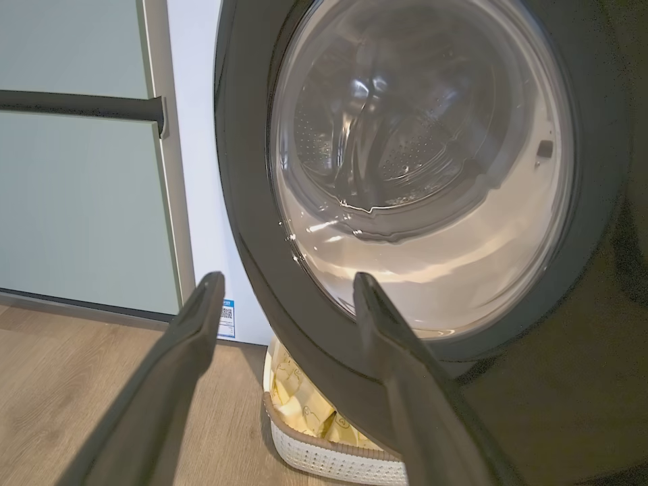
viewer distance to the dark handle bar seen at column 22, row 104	41.9 cm
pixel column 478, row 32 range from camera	36.9 cm
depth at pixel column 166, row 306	64.0 cm
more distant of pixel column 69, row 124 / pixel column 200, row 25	pixel column 69, row 124
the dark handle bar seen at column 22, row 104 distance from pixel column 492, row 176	66.8 cm
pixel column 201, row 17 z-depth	35.7 cm
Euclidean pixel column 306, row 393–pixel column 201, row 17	51.0 cm
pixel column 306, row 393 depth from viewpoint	48.8 cm
